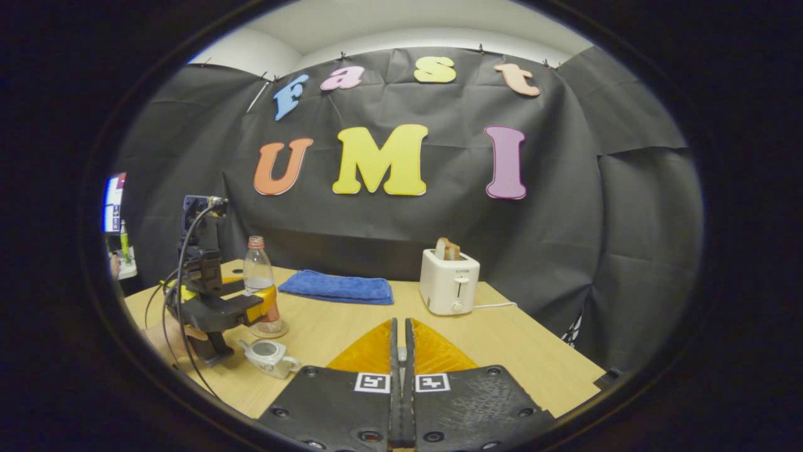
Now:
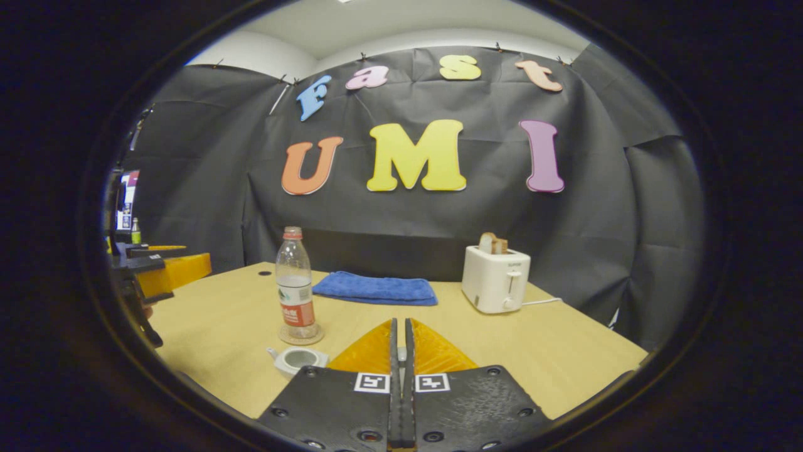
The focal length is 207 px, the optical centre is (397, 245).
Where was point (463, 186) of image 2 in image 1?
[423, 191]
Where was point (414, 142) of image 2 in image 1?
[379, 146]
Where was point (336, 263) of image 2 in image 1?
[303, 262]
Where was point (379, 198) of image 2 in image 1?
[344, 200]
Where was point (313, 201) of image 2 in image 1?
[282, 201]
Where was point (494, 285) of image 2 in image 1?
[444, 289]
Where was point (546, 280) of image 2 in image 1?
[504, 283]
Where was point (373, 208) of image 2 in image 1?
[338, 210]
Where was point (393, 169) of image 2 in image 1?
[357, 173]
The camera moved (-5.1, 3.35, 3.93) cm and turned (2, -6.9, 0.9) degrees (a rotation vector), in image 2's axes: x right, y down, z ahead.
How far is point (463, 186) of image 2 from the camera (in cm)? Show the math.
Match in image 1: (423, 191)
Lens distortion: too large to triangulate
Depth ≈ 64.4 cm
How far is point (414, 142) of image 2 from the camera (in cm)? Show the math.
Match in image 1: (379, 146)
Lens distortion: too large to triangulate
Depth ≈ 68.0 cm
